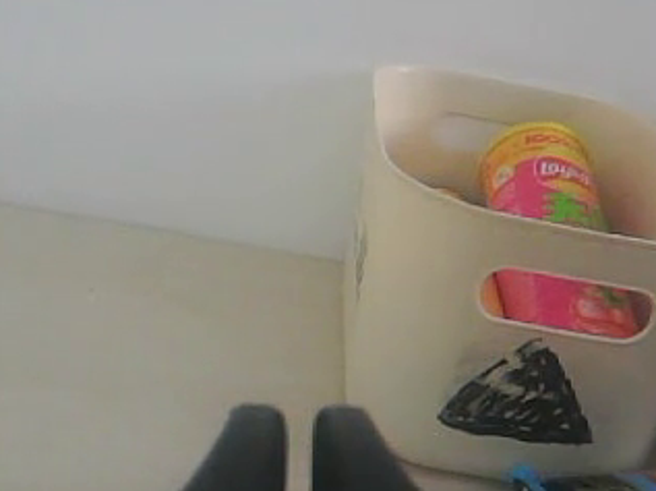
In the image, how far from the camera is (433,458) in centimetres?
48.1

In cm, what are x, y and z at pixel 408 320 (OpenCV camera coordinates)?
(3.6, 3.3, 45.7)

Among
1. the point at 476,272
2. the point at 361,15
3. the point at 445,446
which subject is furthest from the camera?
the point at 361,15

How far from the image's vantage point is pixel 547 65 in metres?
0.64

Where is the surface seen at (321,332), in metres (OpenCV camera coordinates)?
(-0.004, 0.051, 0.593)

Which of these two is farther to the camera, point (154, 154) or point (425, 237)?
point (154, 154)

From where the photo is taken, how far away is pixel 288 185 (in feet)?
2.19

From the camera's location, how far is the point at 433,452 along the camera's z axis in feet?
1.57

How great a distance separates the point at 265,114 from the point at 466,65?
13.0 centimetres

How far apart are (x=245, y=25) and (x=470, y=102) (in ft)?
0.49

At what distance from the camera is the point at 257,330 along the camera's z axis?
0.58 metres

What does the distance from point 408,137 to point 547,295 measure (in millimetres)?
213

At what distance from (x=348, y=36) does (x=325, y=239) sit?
139 millimetres

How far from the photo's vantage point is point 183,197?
0.67 m

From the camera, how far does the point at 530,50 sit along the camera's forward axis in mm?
634

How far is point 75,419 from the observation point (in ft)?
1.54

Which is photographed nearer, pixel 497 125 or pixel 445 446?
pixel 445 446

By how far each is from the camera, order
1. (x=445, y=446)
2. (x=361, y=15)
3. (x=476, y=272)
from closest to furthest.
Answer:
(x=476, y=272), (x=445, y=446), (x=361, y=15)

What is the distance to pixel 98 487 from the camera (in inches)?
16.89

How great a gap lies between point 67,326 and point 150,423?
96mm

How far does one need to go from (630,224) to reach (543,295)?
15.9cm

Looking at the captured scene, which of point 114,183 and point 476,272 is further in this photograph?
point 114,183

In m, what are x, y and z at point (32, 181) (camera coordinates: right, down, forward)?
(-0.194, -0.042, 0.666)
